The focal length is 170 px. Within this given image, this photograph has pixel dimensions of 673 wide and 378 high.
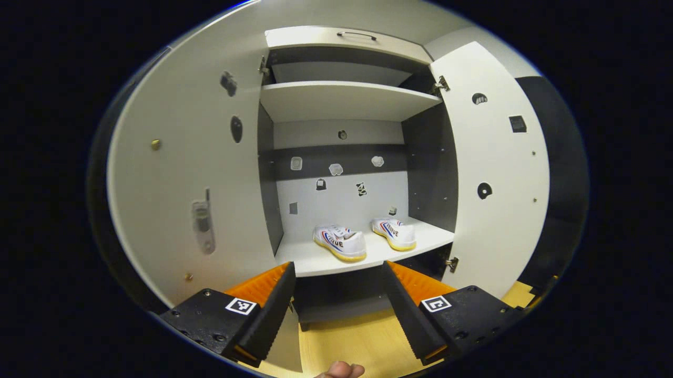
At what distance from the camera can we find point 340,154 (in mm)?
603

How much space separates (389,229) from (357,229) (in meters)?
0.250

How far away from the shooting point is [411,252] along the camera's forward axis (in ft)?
1.173

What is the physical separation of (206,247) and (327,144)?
550mm

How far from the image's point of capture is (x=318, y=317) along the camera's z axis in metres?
0.337

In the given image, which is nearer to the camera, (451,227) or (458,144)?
(458,144)

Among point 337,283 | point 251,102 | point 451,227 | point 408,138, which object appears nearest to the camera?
point 251,102

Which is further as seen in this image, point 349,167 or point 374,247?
point 349,167

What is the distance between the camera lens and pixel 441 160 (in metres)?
0.429

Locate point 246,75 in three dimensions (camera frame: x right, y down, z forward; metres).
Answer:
(-0.151, -0.218, 0.184)

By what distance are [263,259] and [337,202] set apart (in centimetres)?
40.7

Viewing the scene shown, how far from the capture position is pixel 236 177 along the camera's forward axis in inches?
7.64

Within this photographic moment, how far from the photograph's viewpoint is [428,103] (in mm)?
387

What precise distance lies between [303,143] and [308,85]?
0.284m

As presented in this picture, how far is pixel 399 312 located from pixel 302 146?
0.589 m

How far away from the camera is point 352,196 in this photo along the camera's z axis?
0.631 m

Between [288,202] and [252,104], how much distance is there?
1.383 feet

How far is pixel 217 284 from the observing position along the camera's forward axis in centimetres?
10.4

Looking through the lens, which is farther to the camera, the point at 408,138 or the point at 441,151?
the point at 408,138

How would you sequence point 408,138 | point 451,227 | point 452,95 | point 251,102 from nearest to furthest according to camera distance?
1. point 251,102
2. point 452,95
3. point 451,227
4. point 408,138

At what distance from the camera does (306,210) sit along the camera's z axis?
0.609m

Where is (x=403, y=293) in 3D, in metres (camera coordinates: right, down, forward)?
(0.047, 0.081, 0.090)

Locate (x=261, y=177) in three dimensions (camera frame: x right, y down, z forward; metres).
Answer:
(-0.176, -0.035, 0.363)
